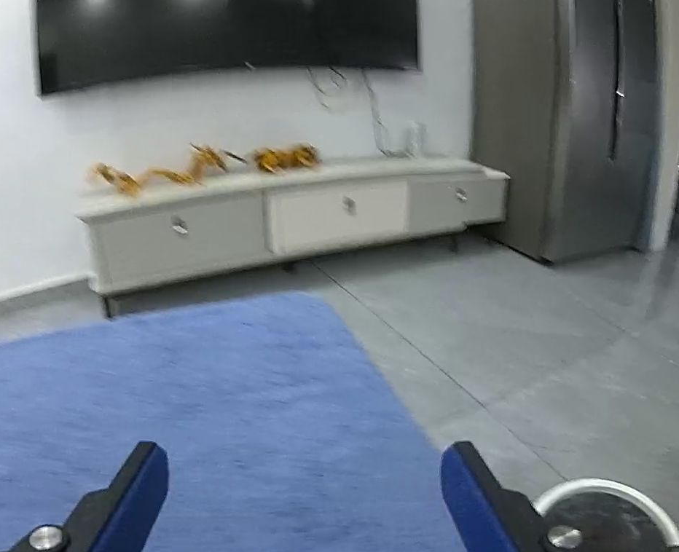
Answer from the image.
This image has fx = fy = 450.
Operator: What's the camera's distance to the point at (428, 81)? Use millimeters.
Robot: 1960 millimeters.
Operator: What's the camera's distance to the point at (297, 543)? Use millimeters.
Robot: 237 millimeters.
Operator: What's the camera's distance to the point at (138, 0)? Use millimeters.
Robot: 1225 millimeters.
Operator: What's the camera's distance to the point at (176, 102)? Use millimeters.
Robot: 1488 millimeters.
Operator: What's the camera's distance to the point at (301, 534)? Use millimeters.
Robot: 243 millimeters.
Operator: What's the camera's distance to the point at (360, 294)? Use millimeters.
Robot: 1624 millimeters.
